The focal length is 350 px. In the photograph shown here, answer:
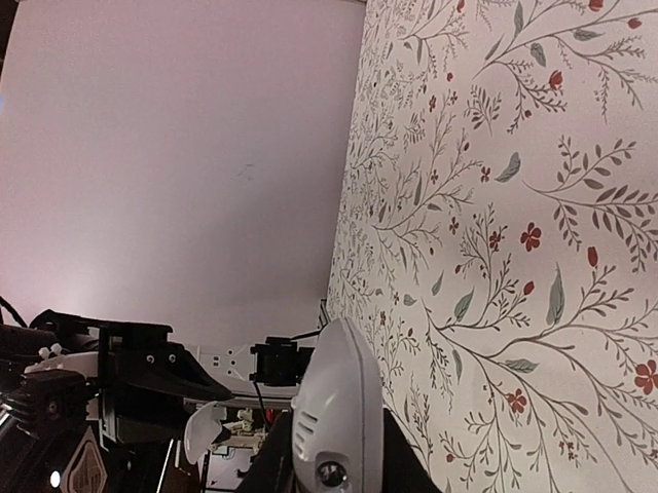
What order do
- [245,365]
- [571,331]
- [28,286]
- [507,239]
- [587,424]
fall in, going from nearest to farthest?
[587,424]
[571,331]
[507,239]
[245,365]
[28,286]

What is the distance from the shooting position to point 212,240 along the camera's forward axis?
760 millimetres

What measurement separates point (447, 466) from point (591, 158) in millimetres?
235

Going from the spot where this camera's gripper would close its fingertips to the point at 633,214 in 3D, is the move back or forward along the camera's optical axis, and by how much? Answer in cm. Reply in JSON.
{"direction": "forward", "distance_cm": 1.8}

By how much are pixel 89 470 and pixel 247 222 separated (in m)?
4.143

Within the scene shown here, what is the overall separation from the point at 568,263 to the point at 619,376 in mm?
63

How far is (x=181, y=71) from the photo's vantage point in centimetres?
66.2

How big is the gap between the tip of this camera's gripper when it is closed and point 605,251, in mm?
137

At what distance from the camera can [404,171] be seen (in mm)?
390

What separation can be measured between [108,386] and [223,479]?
4.167 m

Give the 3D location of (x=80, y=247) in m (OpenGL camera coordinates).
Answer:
(-0.607, -0.005, -0.705)

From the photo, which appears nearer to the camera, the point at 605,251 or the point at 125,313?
the point at 605,251

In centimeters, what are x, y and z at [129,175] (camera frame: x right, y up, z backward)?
(-45.4, 15.8, -69.3)

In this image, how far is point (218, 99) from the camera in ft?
2.270

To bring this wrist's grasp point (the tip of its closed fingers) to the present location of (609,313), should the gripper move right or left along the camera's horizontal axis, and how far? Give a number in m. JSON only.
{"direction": "right", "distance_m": 0.122}

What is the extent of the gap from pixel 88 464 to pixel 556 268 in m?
4.592

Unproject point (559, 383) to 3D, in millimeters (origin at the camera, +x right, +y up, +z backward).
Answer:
(116, -70, -142)

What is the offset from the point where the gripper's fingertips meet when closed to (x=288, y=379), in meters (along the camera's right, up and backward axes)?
(-0.074, -0.178, -0.479)

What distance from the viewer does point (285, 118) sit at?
0.725 m

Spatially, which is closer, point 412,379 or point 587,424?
point 587,424

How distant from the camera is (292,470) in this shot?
0.067m

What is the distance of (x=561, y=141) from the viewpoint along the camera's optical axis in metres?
0.156

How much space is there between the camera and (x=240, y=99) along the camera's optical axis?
2.296 feet

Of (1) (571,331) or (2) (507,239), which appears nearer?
(1) (571,331)

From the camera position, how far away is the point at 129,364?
0.644 feet

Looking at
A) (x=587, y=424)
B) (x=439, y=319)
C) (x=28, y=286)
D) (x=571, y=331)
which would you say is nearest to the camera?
(x=587, y=424)

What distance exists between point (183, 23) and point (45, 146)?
44.3cm
